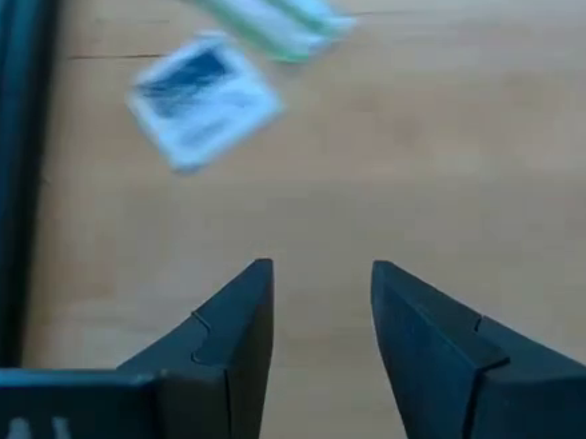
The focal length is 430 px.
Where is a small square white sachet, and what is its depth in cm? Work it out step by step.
Pixel: (202, 100)
Endpoints: (148, 135), (251, 66)
Apparent size = √((251 − 148)² + (135 − 66)²) = 124 px
Real size ≈ 5.4 cm
Depth = focal length × real size ÷ apparent size = 430 × 5.4 ÷ 124 = 18.7 cm
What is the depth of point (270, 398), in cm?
16.0
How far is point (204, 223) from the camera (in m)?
0.176
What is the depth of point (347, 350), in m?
0.163
